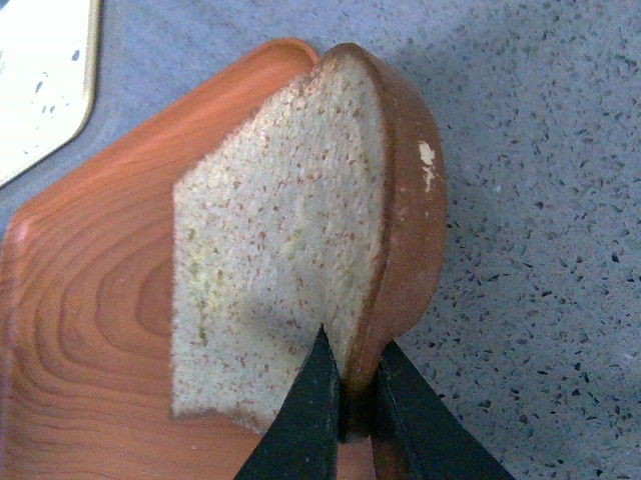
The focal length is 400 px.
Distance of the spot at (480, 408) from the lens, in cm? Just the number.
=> 12.5
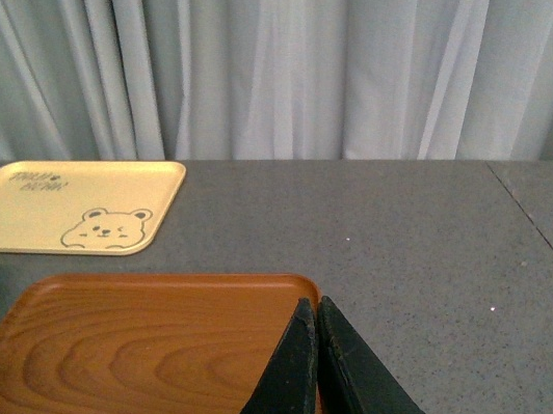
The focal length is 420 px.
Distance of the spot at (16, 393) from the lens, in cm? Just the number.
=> 34.0
